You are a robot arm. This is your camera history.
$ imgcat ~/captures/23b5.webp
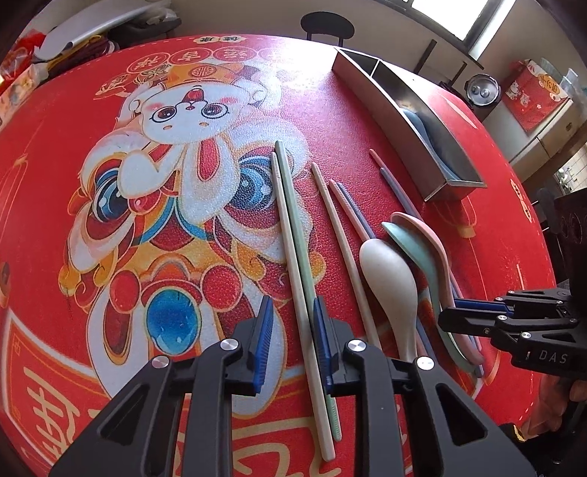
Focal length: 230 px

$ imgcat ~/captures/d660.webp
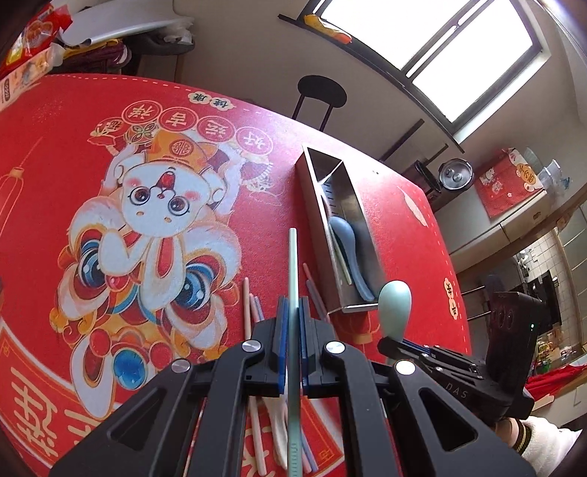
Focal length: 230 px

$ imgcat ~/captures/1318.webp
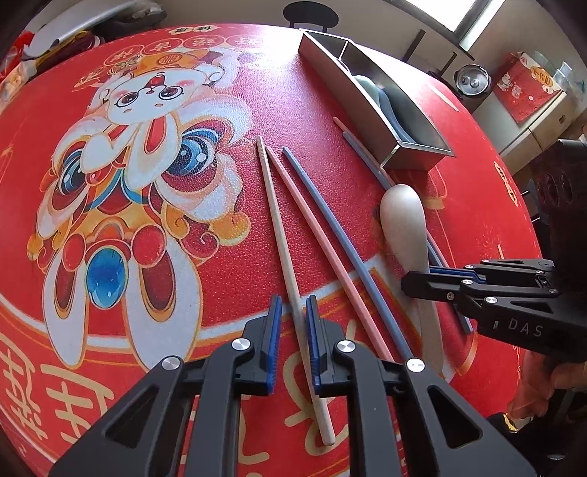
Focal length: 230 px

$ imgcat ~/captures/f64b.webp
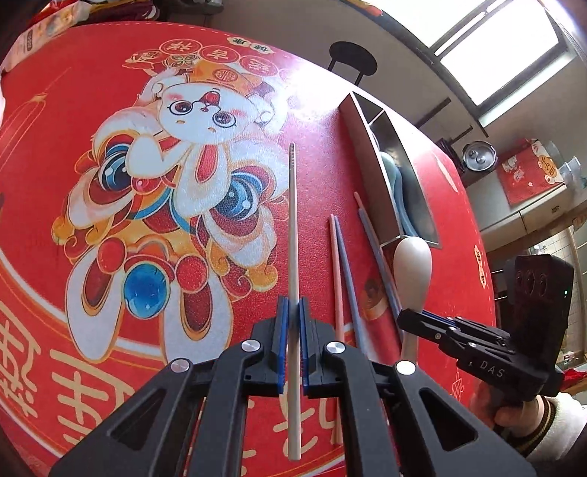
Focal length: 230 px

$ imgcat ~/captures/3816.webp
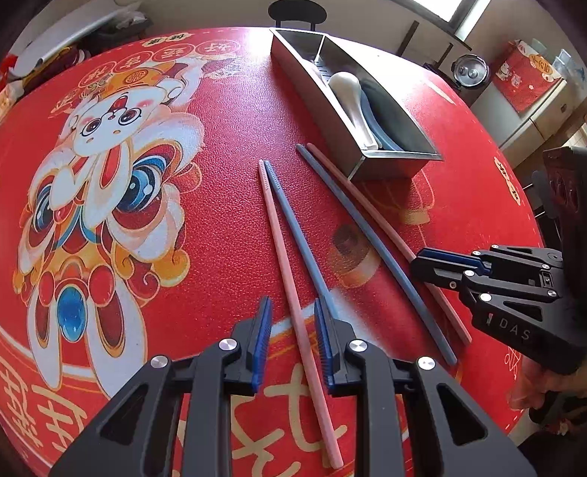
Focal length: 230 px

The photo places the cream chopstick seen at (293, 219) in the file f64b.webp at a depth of 5.9 inches.
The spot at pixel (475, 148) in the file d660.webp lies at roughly 51.2 inches from the camera.
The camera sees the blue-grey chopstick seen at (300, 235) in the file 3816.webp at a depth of 5.8 inches.
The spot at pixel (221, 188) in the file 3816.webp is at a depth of 6.1 inches.
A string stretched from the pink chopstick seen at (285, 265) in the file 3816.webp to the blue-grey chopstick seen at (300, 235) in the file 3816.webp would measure 0.9 inches.
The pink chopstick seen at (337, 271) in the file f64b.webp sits 8.2 inches from the camera.
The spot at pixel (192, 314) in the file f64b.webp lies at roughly 5.6 inches from the camera.
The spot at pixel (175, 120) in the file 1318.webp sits 6.5 inches from the camera.
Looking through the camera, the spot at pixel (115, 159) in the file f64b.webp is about 5.9 inches away.
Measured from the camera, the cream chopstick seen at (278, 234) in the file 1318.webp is 5.7 inches away.
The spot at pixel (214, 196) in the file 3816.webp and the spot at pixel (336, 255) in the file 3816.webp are 3.7 inches apart.
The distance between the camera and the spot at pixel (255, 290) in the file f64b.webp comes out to 6.7 inches.
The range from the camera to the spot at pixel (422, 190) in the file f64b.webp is 11.4 inches.
